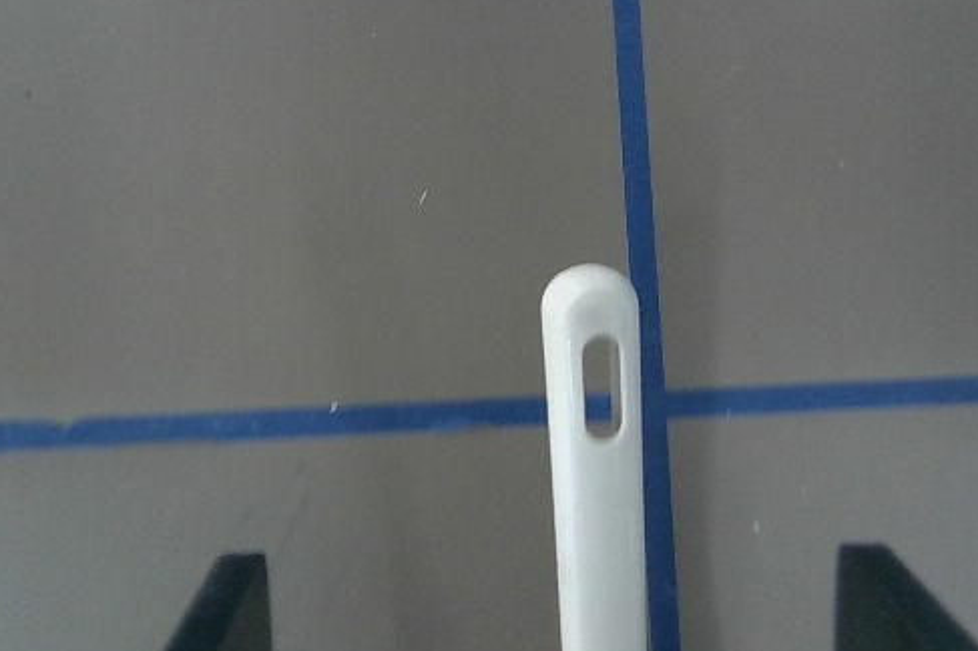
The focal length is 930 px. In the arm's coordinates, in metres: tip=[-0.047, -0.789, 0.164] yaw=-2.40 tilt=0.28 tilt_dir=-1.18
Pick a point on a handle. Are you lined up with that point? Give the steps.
Handle: pixel (587, 302)
Spot straight below the gripper: (475, 481)
Error right in the picture ≈ 0.040 m
Error up in the picture ≈ 0.058 m
Picture right, in the arm's axes = (cos(yaw), sin(yaw)) = (cos(-2.40), sin(-2.40)) = (-0.737, -0.675)
Picture up, in the arm's axes = (-sin(yaw), cos(yaw)) = (0.675, -0.737)
Move = error right × picture right + error up × picture up = 0.040 × (-0.737, -0.675) + 0.058 × (0.675, -0.737) = (0.010, -0.070) m
New position = tip + move = (-0.047, -0.789) + (0.010, -0.070) = (-0.037, -0.859) m
Distance to move = √(0.010² + (-0.070)²) = 0.071 m
Lined up (within 0.02 m)? 0.071 ≥ 0.02, so no
